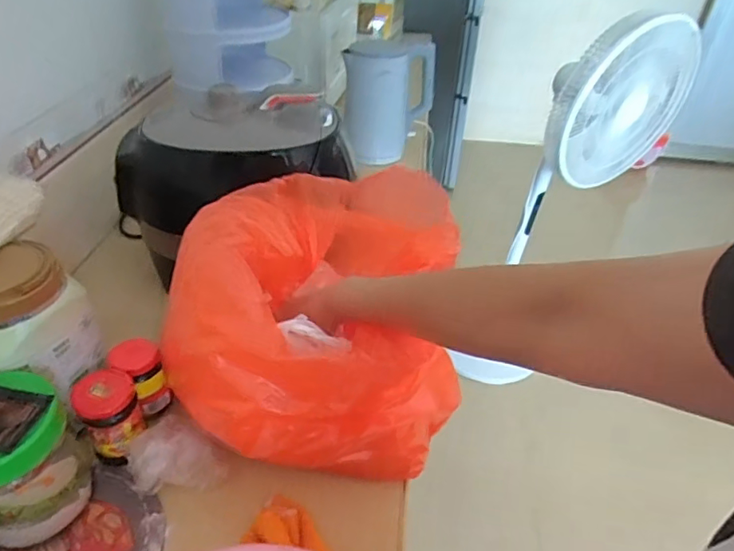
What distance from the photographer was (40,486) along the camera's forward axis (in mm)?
466

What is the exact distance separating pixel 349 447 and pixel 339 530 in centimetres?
13.1

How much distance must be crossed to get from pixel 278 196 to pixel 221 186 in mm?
190

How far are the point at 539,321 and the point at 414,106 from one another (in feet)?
3.353

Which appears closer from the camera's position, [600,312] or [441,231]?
[600,312]

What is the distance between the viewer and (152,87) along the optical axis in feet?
3.594

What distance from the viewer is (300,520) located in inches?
21.66

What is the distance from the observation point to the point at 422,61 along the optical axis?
1257mm

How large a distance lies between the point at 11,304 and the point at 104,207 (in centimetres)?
50.9

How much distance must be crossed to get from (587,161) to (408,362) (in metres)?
1.118

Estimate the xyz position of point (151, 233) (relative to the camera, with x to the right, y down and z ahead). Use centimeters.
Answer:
(-32.7, -6.3, 79.8)

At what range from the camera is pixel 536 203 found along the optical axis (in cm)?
161.7

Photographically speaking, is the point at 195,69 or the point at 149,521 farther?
the point at 195,69

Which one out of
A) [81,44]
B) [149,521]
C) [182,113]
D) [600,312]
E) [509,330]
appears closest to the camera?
[600,312]

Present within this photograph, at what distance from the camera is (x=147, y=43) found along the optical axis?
3.421 feet

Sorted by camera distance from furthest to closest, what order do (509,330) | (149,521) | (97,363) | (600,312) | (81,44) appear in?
(81,44)
(97,363)
(149,521)
(509,330)
(600,312)

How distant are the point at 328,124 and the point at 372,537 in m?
0.559

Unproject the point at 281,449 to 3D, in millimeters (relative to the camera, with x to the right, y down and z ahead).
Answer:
(-81, 165, 492)

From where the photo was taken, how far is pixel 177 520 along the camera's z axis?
0.545 m

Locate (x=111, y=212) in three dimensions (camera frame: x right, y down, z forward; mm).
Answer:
(-482, -117, 991)

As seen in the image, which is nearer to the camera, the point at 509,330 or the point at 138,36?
the point at 509,330

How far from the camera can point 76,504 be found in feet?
1.705

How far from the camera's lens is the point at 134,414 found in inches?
22.94
